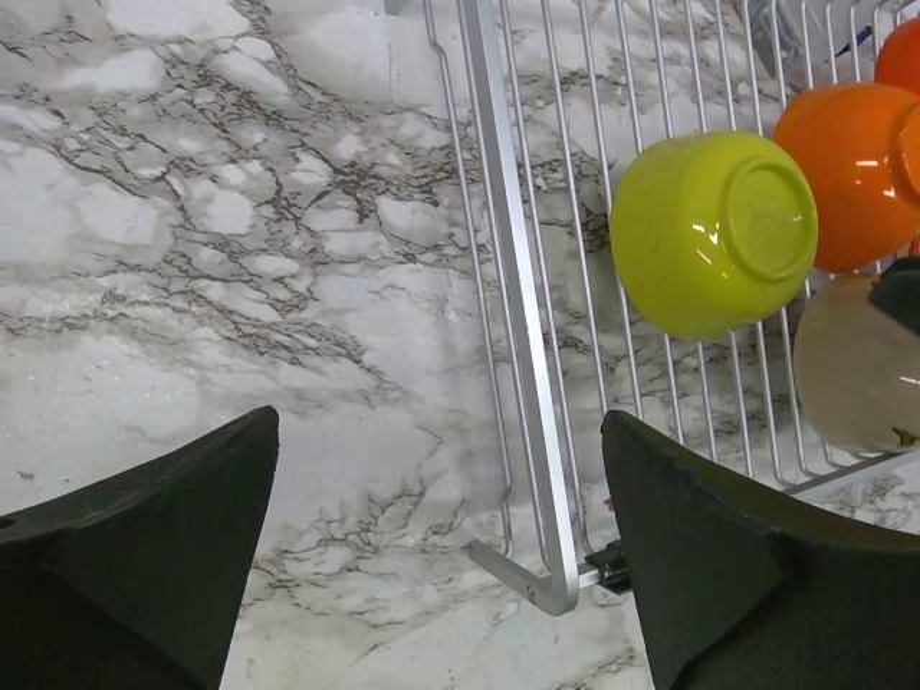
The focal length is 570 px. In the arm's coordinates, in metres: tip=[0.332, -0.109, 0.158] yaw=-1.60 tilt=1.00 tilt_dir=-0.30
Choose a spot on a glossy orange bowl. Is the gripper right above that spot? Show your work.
Glossy orange bowl: at (851, 135)
Going straight down, the gripper lands at: (338, 408)
Error right in the picture ≈ 0.262 m
Error up in the picture ≈ 0.150 m
Picture right, in the arm's axes = (cos(yaw), sin(yaw)) = (cos(-1.60), sin(-1.60)) = (-0.029, -1.000)
Picture up, in the arm's axes = (-sin(yaw), cos(yaw)) = (1.000, -0.029)
Move = error right × picture right + error up × picture up = 0.262 × (-0.029, -1.000) + 0.150 × (1.000, -0.029) = (0.142, -0.266) m
New position = tip + move = (0.332, -0.109) + (0.142, -0.266) = (0.474, -0.375) m
Distance to move = √(0.142² + (-0.266)²) = 0.302 m
Lined up (within 0.02 m)? 0.302 ≥ 0.02, so no
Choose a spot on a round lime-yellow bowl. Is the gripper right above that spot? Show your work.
Round lime-yellow bowl: at (713, 219)
Going straight down, the gripper lands at: (338, 408)
Error right in the picture ≈ 0.151 m
Error up in the picture ≈ 0.087 m
Picture right, in the arm's axes = (cos(yaw), sin(yaw)) = (cos(-1.60), sin(-1.60)) = (-0.029, -1.000)
Picture up, in the arm's axes = (-sin(yaw), cos(yaw)) = (1.000, -0.029)
Move = error right × picture right + error up × picture up = 0.151 × (-0.029, -1.000) + 0.087 × (1.000, -0.029) = (0.083, -0.154) m
New position = tip + move = (0.332, -0.109) + (0.083, -0.154) = (0.415, -0.263) m
Distance to move = √(0.083² + (-0.154)²) = 0.175 m
Lined up (within 0.02 m)? 0.175 ≥ 0.02, so no
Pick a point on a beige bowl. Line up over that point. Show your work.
Beige bowl: at (857, 355)
Going straight down, the gripper lands at: (338, 408)
Error right in the picture ≈ 0.272 m
Error up in the picture ≈ 0.028 m
Picture right, in the arm's axes = (cos(yaw), sin(yaw)) = (cos(-1.60), sin(-1.60)) = (-0.029, -1.000)
Picture up, in the arm's axes = (-sin(yaw), cos(yaw)) = (1.000, -0.029)
Move = error right × picture right + error up × picture up = 0.272 × (-0.029, -1.000) + 0.028 × (1.000, -0.029) = (0.020, -0.273) m
New position = tip + move = (0.332, -0.109) + (0.020, -0.273) = (0.352, -0.382) m
Distance to move = √(0.020² + (-0.273)²) = 0.274 m
Lined up to begin with (within 0.02 m)? 0.274 ≥ 0.02, so no
